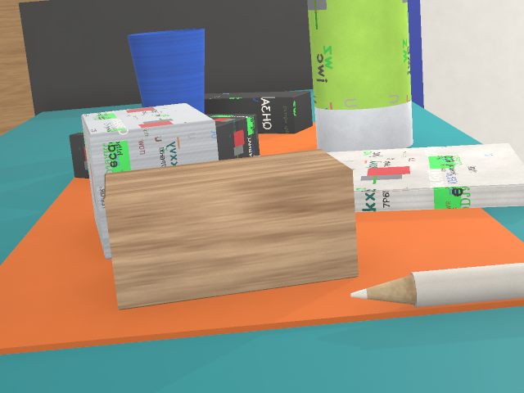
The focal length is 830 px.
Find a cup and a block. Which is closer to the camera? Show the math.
Cup: pixel (169, 67), depth ≈ 82.9 cm
Block: pixel (230, 227), depth ≈ 40.3 cm
Comparison: 40.3 < 82.9
Closer: block
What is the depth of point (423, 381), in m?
0.312
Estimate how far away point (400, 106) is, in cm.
73.1
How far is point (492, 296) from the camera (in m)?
0.370
